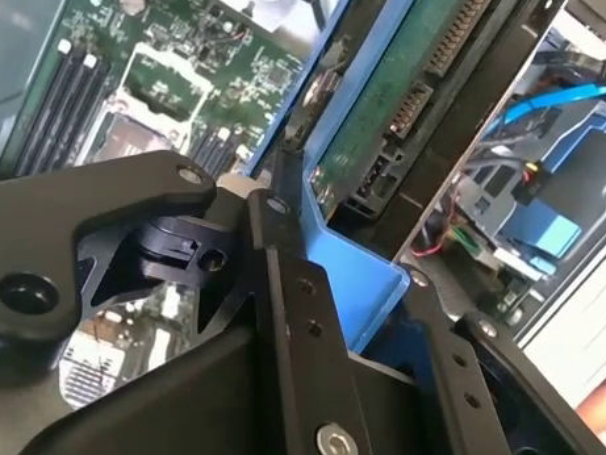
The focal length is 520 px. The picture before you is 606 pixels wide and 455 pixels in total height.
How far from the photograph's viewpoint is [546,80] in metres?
0.36

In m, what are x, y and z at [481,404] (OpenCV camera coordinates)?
(0.030, 0.030, 0.087)

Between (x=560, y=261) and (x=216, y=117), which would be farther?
(x=216, y=117)

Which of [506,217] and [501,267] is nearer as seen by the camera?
[506,217]

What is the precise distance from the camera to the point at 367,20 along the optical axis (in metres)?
0.18

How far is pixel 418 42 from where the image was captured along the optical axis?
0.442 ft

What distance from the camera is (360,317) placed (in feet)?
0.42

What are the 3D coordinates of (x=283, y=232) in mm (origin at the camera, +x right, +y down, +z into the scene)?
(-4, 1, 111)

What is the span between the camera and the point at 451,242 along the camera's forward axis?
0.48 m

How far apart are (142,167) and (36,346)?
4.8cm

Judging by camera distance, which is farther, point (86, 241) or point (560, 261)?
point (560, 261)

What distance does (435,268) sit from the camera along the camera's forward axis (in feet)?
1.48

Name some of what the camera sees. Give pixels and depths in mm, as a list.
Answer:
- disk (438,75): 130 mm

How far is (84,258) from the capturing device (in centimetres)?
9.1

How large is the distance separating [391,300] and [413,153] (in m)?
0.04

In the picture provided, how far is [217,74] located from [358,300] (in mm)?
351

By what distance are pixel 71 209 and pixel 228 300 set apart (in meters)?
0.04

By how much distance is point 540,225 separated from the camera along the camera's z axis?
37.0 centimetres
